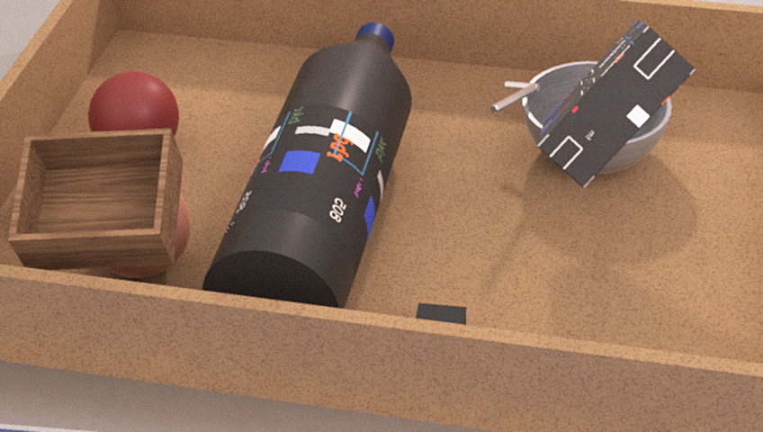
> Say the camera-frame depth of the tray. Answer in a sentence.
The camera sees the tray at a depth of 927 millimeters.
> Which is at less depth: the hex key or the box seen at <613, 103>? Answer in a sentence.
Weighing the hex key against the box seen at <613, 103> for camera distance, the nearer is the box.
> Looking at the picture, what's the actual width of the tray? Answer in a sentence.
A gripper closing on the tray needs an opening of about 102 millimeters.
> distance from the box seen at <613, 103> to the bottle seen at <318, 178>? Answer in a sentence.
The box seen at <613, 103> and the bottle seen at <318, 178> sit about 200 millimeters from each other.
